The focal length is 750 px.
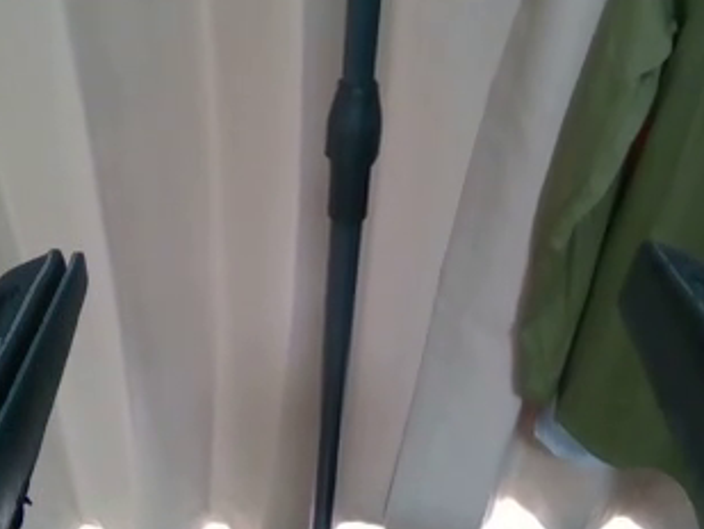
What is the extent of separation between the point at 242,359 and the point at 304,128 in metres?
0.30

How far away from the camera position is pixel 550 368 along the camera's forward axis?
843 mm

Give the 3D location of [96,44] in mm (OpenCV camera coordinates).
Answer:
(-211, -181, 607)

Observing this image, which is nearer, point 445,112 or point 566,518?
point 445,112

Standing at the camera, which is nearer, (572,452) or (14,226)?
(14,226)

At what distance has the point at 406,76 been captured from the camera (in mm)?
635

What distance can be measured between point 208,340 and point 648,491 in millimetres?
641

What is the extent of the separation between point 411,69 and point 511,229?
0.21m

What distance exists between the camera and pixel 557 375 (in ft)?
2.79

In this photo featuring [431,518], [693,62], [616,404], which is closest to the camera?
[693,62]

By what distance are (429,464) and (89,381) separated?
46.3cm

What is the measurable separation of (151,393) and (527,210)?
472 millimetres

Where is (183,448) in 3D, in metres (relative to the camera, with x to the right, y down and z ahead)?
(-0.216, 0.234, 0.927)

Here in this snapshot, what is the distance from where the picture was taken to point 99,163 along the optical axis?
673 mm

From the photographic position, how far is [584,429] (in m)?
0.87

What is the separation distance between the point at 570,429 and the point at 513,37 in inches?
18.19

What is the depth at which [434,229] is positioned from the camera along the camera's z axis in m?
0.75

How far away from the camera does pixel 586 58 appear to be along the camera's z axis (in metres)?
0.65

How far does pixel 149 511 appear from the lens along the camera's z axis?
1.01m

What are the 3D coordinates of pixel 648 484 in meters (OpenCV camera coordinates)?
(0.399, 0.298, 1.021)

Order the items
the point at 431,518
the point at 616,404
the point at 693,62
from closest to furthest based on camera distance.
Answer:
the point at 693,62 < the point at 616,404 < the point at 431,518

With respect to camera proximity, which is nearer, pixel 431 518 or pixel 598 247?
pixel 598 247

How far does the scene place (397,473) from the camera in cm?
100.3
